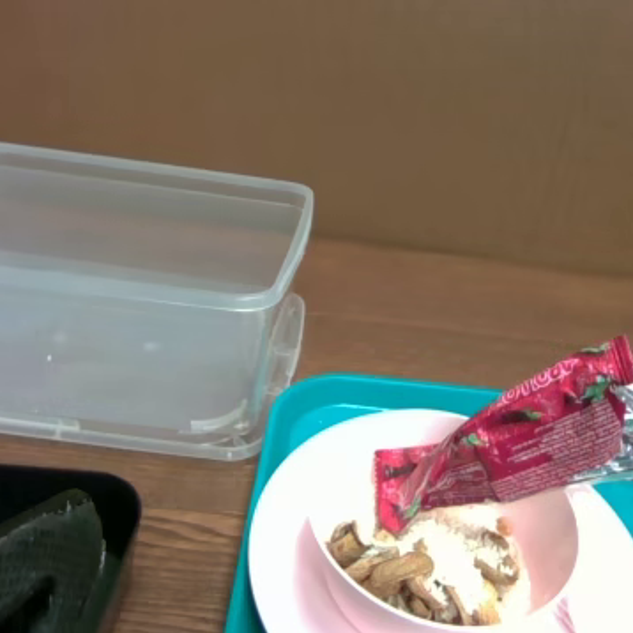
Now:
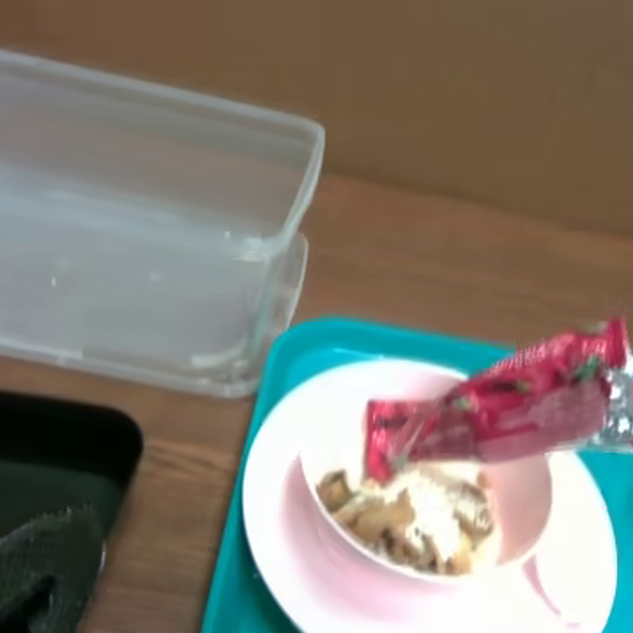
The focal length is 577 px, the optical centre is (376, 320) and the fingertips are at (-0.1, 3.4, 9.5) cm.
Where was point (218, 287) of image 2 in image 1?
[214, 344]
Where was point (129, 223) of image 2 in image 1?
[122, 285]
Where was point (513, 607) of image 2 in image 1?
out of view
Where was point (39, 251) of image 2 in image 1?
[34, 328]
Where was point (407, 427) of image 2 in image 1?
[417, 473]
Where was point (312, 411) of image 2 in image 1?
[317, 467]
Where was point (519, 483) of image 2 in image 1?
[540, 522]
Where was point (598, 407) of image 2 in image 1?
[613, 430]
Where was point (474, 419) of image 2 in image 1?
[485, 456]
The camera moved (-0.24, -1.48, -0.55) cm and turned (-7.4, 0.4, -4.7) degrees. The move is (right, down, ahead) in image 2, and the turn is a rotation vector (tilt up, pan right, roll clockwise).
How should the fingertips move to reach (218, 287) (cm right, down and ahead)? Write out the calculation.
Match in image 1: (214, 344)
Lens distortion: small
Corrected for the turn = (214, 344) rotated by (7.4, -0.4, 4.7) degrees = (211, 256)
Shift in y = 256 - 287 = -31 px
Pixels from centre = 256 - 320 = -64 px
Depth = (focal length · move down - pixels from centre · move ahead) / shift = (577 · (-1.48) - (-64) · (-0.55)) / (-31) = (-853.96 - 35.2) / (-31) = -889.16 / (-31) = 28.7 cm
Right of the camera = (x - centre x) · depth / focal length = (218 - 376) · 28.7 / 577 = -7.9 cm
Down from the camera = (y - centre y) · depth / focal length = (287 - 320) · 28.7 / 577 = -1.6 cm
From the fingertips = (right, down, depth) - fingertips = (-7.9, -1.6, 28.7) - (-0.1, 3.4, 9.5) = (-7.8, -5.0, 19.2) cm
Between the fingers? no
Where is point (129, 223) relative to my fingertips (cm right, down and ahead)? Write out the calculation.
Match in image 1: (122, 285)
Lens distortion: small
Corrected for the turn = (122, 285) rotated by (7.4, -0.4, 4.7) degrees = (119, 188)
Shift in y = 188 - 223 = -35 px
Pixels from centre = 188 - 320 = -132 px
Depth = (focal length · move down - pixels from centre · move ahead) / shift = (577 · (-1.48) - (-132) · (-0.55)) / (-35) = (-853.96 - 72.6) / (-35) = -926.56 / (-35) = 26.5 cm
Right of the camera = (x - centre x) · depth / focal length = (129 - 376) · 26.5 / 577 = -11.3 cm
Down from the camera = (y - centre y) · depth / focal length = (223 - 320) · 26.5 / 577 = -4.5 cm
From the fingertips = (right, down, depth) - fingertips = (-11.3, -4.5, 26.5) - (-0.1, 3.4, 9.5) = (-11.2, -7.9, 17.0) cm
Between the fingers? no
